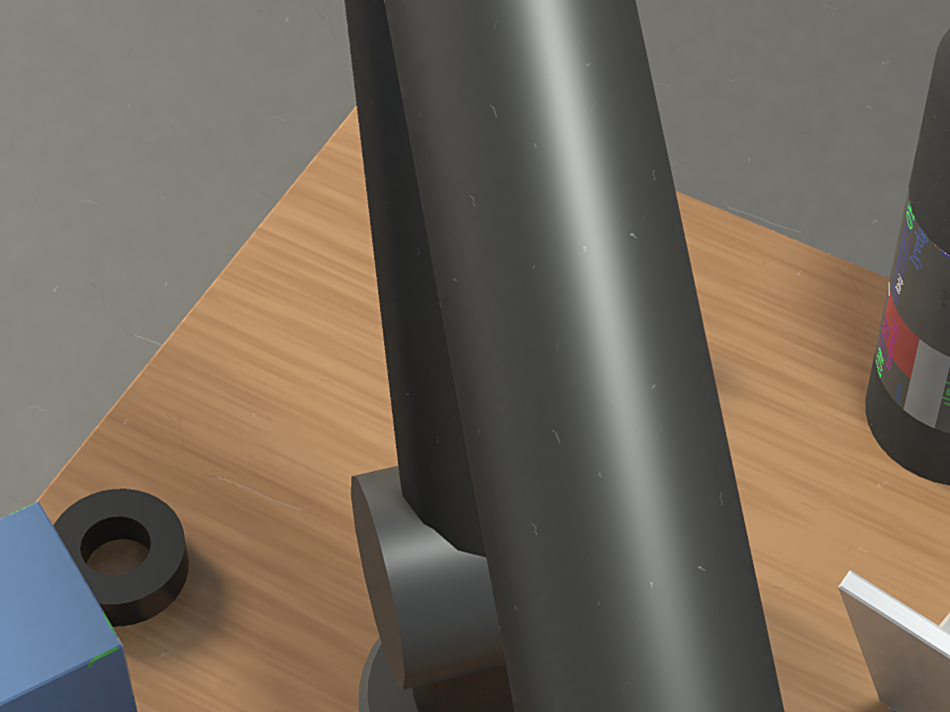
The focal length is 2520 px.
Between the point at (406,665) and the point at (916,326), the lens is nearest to the point at (406,665).
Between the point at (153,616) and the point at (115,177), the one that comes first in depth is the point at (153,616).
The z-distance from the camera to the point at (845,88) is 2407 mm.
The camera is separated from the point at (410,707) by 1073 mm.
